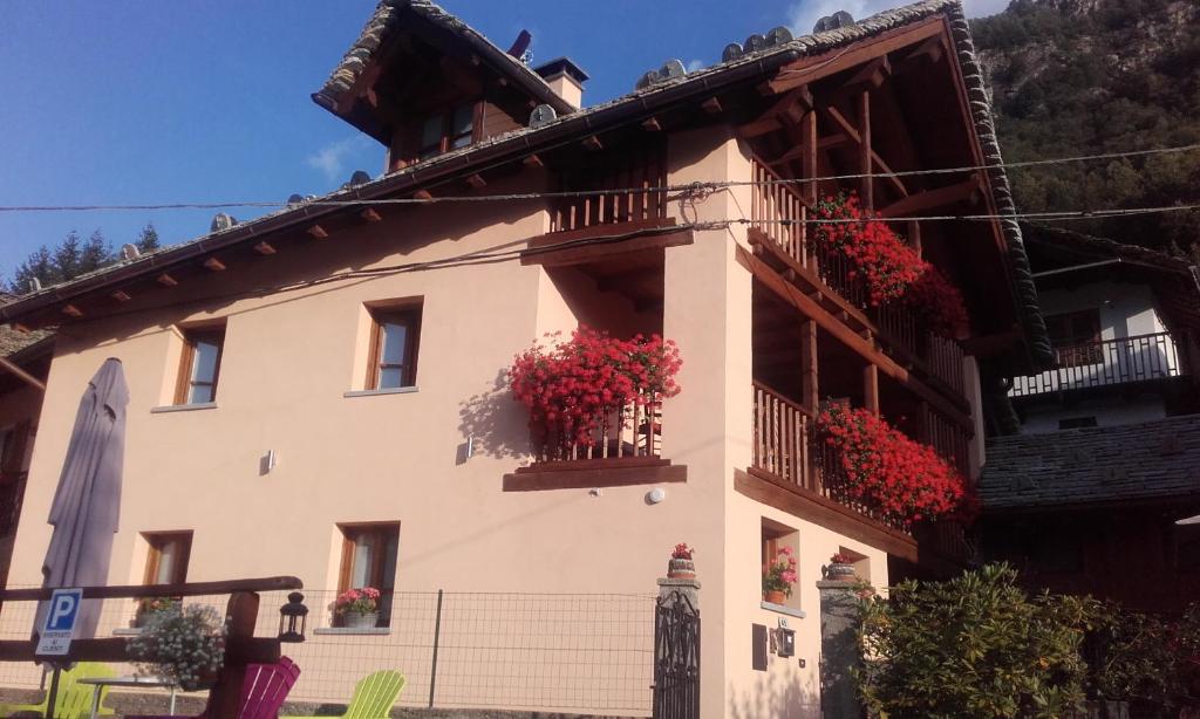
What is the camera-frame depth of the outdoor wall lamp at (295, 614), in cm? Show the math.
Edge pixels: (296, 591), (293, 643)
Actual size across the view: about 34.9 cm
Size in the image = sqrt((296 - 293)^2 + (643 - 591)^2) = 52 px
Focal length: about 1140 px
Depth = focal length * actual size / size in the image = 1140 * 34.9 / 52 = 765.1 cm
